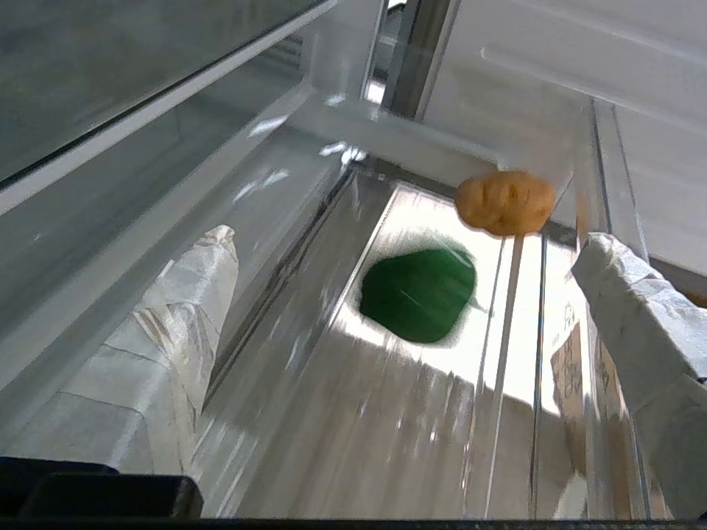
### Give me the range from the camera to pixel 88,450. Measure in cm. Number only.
7.1

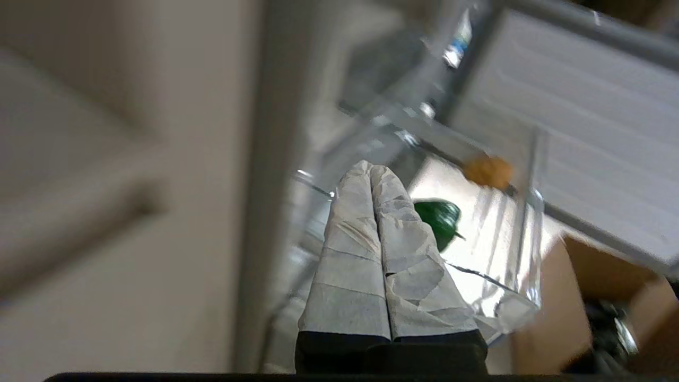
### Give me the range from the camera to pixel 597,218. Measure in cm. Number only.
65.1

